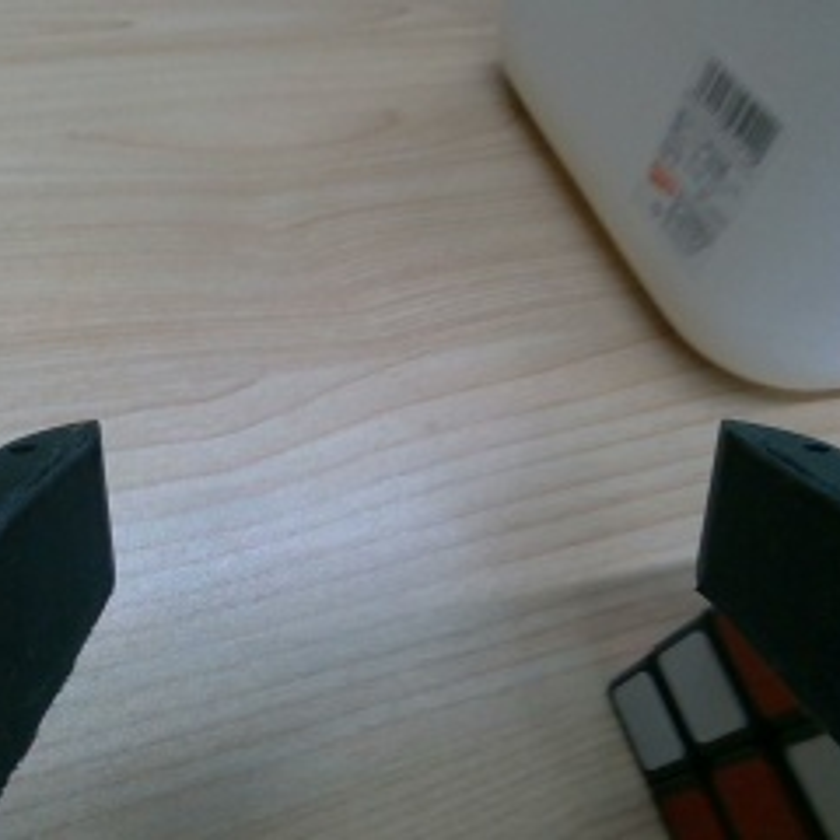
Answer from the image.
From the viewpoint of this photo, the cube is 0.115 m away.
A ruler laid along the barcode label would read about 0.036 m.
